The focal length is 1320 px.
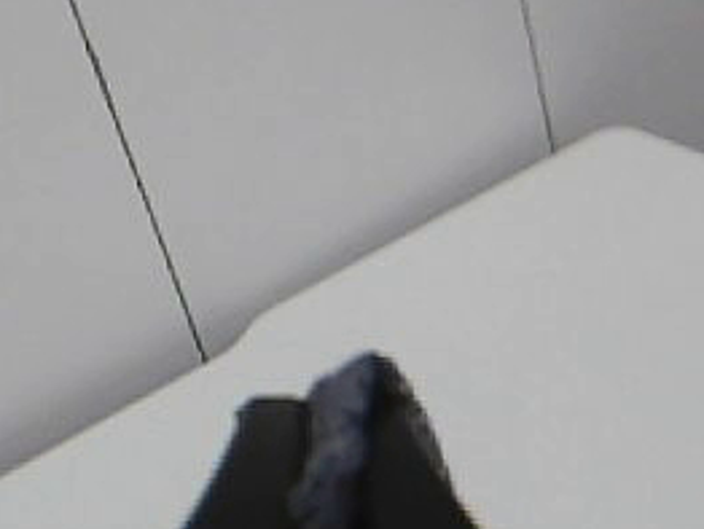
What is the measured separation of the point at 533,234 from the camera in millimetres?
1130

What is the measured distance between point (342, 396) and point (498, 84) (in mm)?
1122

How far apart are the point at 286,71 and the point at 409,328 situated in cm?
23.4

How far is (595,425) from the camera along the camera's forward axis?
91.2cm

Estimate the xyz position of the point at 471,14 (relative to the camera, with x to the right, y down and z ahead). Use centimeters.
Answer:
(10.7, -22.3, 117.1)

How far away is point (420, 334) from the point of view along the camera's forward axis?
1.052 meters

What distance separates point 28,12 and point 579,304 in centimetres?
47.0

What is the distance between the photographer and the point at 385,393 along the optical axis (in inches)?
4.59

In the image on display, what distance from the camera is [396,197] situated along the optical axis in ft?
3.927

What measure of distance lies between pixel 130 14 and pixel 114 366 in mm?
294

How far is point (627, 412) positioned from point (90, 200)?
43.3 centimetres

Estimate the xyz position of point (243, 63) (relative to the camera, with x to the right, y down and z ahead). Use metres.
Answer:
(-0.088, -0.163, 1.060)

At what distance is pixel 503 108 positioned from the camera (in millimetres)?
1230

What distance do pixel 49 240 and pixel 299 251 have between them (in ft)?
0.757

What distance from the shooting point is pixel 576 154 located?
1.230 metres

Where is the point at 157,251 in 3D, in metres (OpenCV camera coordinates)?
(-0.159, -0.011, 1.082)

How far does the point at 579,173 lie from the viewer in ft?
3.923

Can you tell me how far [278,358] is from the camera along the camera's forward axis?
107.4 cm
